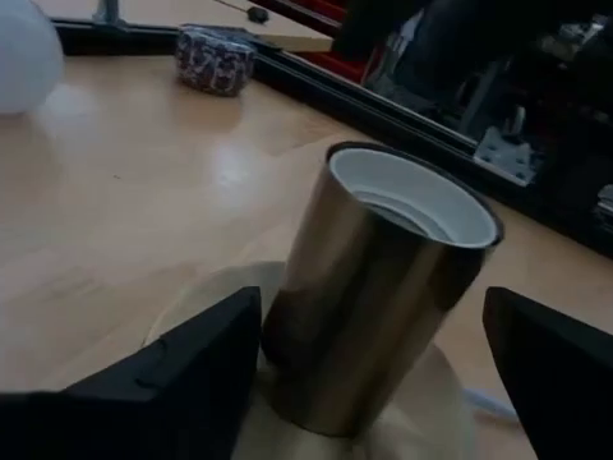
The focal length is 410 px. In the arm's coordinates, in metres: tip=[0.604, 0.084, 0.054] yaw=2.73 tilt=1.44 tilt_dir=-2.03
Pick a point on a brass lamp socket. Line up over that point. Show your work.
Brass lamp socket: at (369, 307)
Where the gripper would land: (316, 409)
Error right in the image ≈ -0.006 m, ignoring height (the point only appears right of the landing spot because of the viewpoint)
Error up in the image ≈ -0.014 m, ignoring height (the point only appears above the landing spot because of the viewpoint)
Image right, in the arm's axes = (cos(yaw), sin(yaw)) = (cos(2.73), sin(2.73)) = (-0.916, 0.400)
Image up, in the arm's axes = (-sin(yaw), cos(yaw)) = (-0.400, -0.916)
Move = error right * image right + error up * image up = -0.006 * (-0.916, 0.400) + (-0.014) * (-0.400, -0.916) = (0.011, 0.010) m
New position = tip + move = (0.604, 0.084) + (0.011, 0.010) = (0.615, 0.094) m
Distance to move = sqrt(0.011^2 + 0.010^2) = 0.015 m
Lined up before moving (within 0.02 m)? 0.015 < 0.02, so yes
